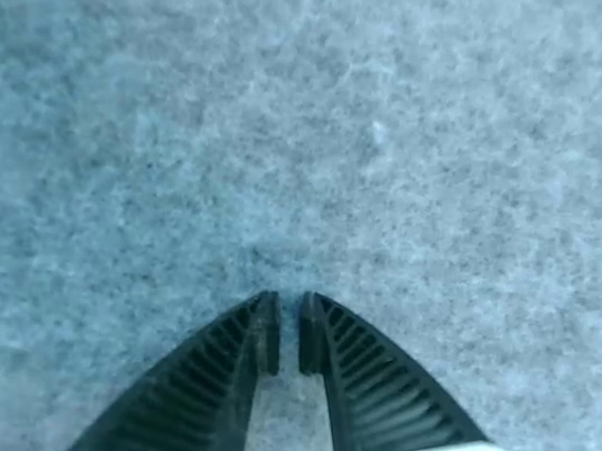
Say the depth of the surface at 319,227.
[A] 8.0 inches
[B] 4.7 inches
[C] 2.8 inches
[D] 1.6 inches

[B]

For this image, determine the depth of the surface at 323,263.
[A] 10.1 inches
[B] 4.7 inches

[B]

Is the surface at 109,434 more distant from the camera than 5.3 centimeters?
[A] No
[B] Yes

[B]

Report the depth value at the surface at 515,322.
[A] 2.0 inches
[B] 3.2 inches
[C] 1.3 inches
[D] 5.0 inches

[D]

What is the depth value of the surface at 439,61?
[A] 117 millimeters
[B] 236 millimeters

[A]

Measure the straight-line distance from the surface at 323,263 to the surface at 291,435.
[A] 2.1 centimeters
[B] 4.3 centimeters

[B]

